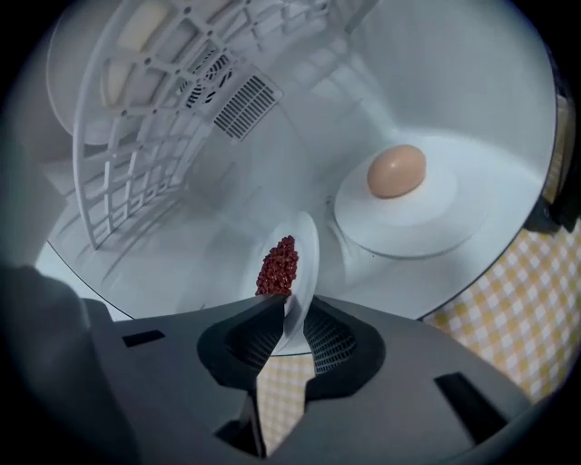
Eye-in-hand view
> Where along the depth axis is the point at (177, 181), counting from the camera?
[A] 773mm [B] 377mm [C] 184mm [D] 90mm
[C]
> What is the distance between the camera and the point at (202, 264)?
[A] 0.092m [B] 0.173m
[B]
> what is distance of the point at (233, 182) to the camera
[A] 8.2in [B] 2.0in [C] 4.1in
[A]
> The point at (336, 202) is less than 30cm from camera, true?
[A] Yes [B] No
[A]
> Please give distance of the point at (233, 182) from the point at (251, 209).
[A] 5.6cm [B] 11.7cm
[A]
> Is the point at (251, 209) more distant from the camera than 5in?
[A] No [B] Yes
[B]
